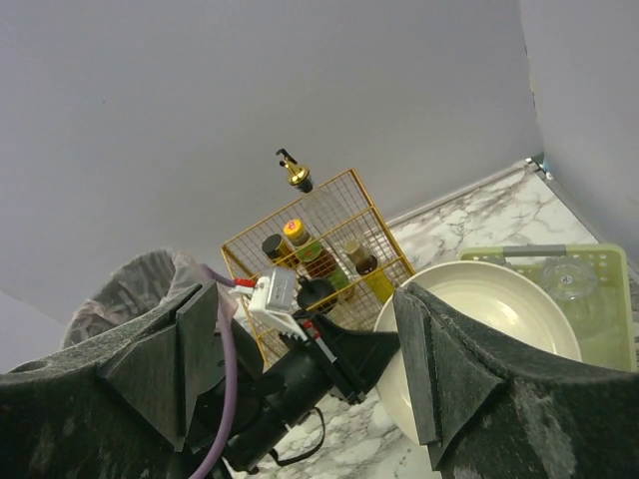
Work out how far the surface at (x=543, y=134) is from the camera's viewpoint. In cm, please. The camera is separated from the surface at (x=543, y=134) by 73.5 cm.
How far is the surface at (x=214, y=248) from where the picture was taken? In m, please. Looking through the camera, the surface at (x=214, y=248) is about 0.864 m away.
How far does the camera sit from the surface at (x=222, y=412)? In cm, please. Relative to the camera, the surface at (x=222, y=412) sits at a depth of 30.4 cm.
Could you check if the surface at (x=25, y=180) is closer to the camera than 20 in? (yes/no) no
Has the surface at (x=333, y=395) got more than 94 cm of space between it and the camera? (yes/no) no
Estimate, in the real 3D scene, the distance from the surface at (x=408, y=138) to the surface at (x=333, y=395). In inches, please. The 3D distance between the surface at (x=408, y=138) and the surface at (x=333, y=395) comes to 19.9 in.
